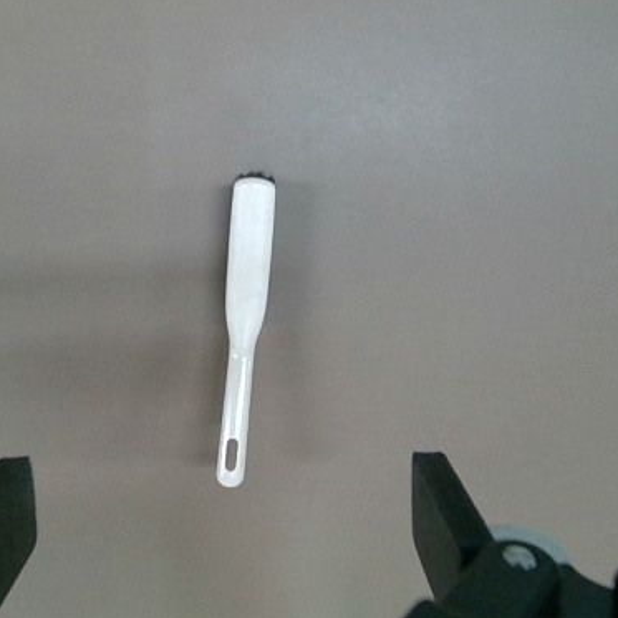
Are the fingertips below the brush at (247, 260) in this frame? Yes.
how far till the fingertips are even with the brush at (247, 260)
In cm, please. 42.0 cm from the fingertips.
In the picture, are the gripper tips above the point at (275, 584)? Yes.
